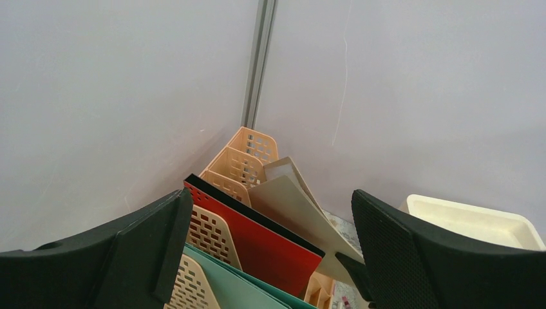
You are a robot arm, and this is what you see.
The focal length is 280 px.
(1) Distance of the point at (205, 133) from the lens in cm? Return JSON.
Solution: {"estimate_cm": 60.4}
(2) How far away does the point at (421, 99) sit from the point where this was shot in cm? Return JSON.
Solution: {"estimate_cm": 56.3}
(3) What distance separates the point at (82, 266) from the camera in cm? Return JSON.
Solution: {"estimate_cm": 6.5}
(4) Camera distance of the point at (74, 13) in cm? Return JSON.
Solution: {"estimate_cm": 26.8}
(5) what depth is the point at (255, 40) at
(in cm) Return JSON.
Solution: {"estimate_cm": 62.0}
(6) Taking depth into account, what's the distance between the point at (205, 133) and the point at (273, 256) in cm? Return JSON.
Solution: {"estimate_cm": 30.9}
